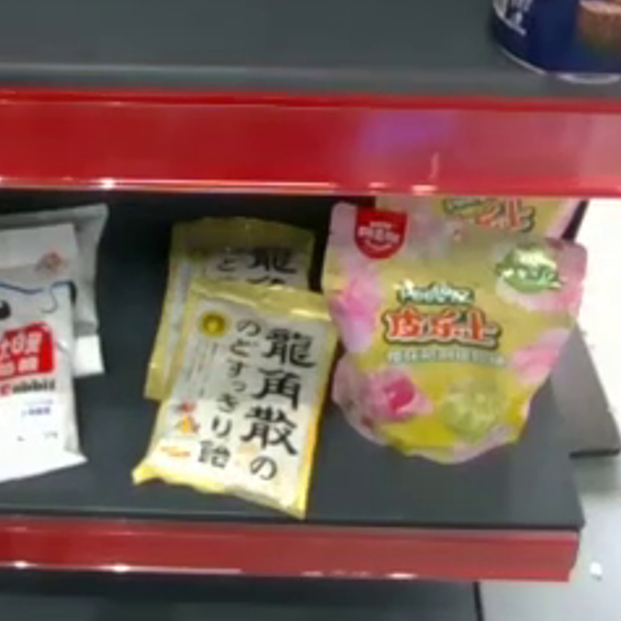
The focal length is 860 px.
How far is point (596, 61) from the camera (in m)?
0.318
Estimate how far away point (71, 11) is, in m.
0.368
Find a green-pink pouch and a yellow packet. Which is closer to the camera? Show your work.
Green-pink pouch: pixel (457, 343), depth ≈ 61.5 cm
Yellow packet: pixel (246, 366), depth ≈ 71.4 cm
Depths: 61.5 < 71.4
Answer: green-pink pouch
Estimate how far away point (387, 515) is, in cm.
65.4
